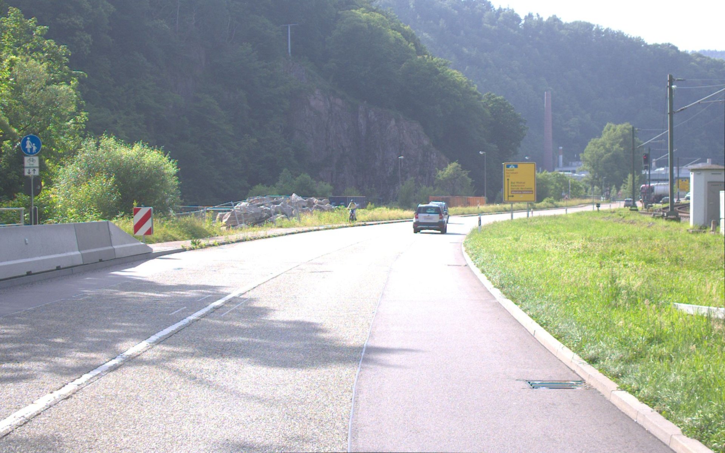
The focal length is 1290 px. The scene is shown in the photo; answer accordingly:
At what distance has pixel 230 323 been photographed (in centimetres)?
1640

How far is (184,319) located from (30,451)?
29.1 ft

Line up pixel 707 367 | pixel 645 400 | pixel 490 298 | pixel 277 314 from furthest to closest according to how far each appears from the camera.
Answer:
1. pixel 490 298
2. pixel 277 314
3. pixel 707 367
4. pixel 645 400

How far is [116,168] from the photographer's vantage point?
51678 mm

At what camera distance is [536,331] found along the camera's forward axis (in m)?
15.9

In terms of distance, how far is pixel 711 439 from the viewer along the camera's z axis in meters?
8.11

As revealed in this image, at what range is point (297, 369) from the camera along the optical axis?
12075 mm

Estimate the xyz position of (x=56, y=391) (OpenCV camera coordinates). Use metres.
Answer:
(-2.44, 1.35, 10.38)

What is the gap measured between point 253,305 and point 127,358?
6.45 m

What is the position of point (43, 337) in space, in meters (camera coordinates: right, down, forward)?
(-3.54, 1.28, 14.48)

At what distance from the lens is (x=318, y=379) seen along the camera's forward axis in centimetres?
1146

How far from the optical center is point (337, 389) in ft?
35.5

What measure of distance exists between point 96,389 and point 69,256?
15.4m

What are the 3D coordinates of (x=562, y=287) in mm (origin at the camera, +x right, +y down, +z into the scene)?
(3167, 1018, 20274)

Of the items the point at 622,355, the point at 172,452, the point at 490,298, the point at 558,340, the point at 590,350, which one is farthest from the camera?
the point at 490,298

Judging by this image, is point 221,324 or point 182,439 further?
point 221,324

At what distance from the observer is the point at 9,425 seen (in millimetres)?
8898

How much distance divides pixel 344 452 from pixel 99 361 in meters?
5.08

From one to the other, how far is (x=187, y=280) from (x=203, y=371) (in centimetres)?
1294

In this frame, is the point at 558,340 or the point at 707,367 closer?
the point at 707,367

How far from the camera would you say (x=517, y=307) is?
18.9m

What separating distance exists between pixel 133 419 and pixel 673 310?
329 inches

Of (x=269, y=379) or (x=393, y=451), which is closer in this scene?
(x=393, y=451)
